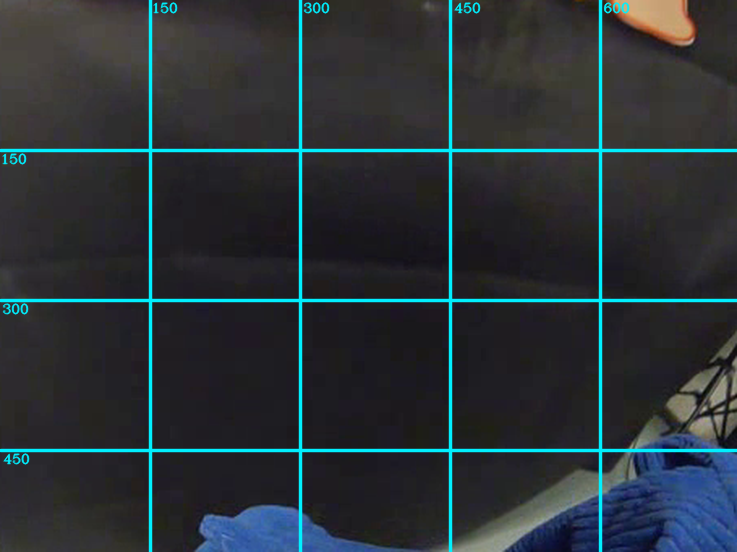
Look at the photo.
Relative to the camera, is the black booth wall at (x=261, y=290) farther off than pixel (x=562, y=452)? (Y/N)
N
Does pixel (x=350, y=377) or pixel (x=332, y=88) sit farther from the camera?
pixel (x=350, y=377)
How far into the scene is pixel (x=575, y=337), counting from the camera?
58 centimetres
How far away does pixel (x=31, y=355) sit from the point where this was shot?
43 centimetres
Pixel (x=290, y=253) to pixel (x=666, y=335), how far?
46 centimetres
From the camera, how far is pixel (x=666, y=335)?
57 centimetres
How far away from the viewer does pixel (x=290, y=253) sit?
49 centimetres
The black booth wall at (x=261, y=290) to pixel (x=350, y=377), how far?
15 centimetres
